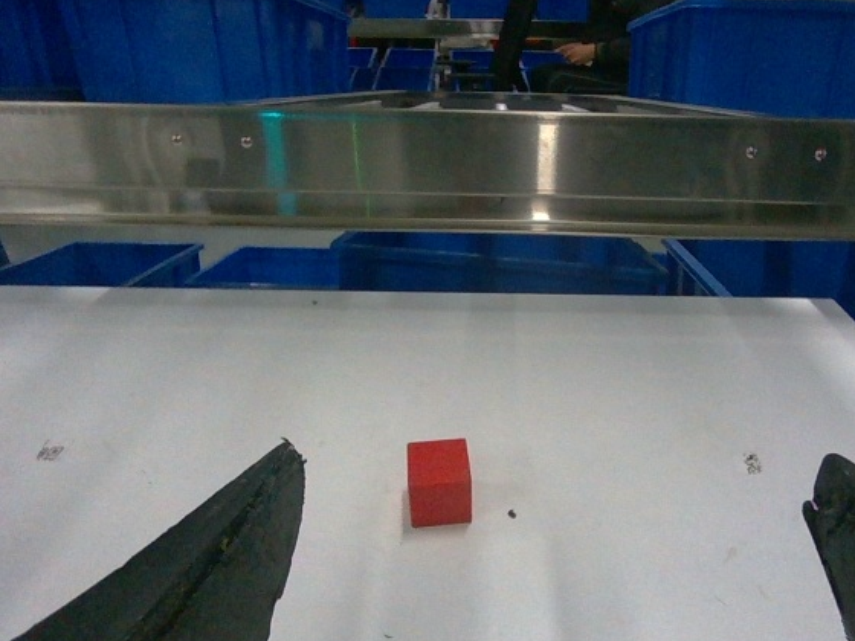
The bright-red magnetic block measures 3 centimeters across.
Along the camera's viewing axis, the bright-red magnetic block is 34 centimeters out.
